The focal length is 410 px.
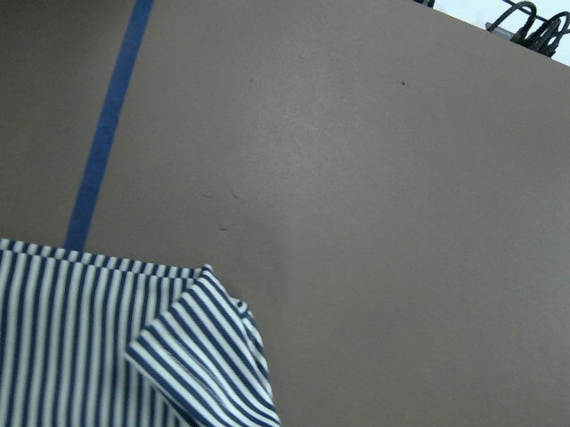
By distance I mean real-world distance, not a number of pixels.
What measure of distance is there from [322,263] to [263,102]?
11.1cm

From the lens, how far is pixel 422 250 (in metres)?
0.282

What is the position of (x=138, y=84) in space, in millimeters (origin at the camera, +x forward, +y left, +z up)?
(245, 88, 76)

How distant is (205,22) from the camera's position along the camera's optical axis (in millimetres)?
269

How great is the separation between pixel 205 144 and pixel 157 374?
0.429 feet

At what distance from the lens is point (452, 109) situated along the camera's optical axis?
0.321 m

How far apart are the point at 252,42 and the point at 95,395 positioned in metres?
0.228

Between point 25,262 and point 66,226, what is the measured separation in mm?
26

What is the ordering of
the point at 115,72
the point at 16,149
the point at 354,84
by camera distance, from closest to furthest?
the point at 16,149, the point at 115,72, the point at 354,84

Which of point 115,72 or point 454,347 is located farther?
point 454,347

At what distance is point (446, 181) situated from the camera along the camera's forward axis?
0.994 ft

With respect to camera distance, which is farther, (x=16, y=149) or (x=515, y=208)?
(x=515, y=208)

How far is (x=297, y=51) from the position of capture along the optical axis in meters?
0.286

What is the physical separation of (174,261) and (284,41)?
0.168m

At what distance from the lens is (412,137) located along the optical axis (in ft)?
0.991

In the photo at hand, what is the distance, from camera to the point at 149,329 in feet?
0.654

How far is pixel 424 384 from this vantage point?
0.849ft

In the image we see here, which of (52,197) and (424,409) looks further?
(424,409)

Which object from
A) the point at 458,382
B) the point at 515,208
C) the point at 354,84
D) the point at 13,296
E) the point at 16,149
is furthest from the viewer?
the point at 515,208

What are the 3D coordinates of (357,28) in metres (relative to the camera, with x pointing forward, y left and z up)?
(0.308, -0.053, 0.138)

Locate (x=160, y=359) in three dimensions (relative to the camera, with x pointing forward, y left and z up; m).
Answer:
(0.196, 0.060, -0.070)

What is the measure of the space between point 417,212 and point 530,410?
155 mm

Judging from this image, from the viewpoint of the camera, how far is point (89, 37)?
9.52 inches
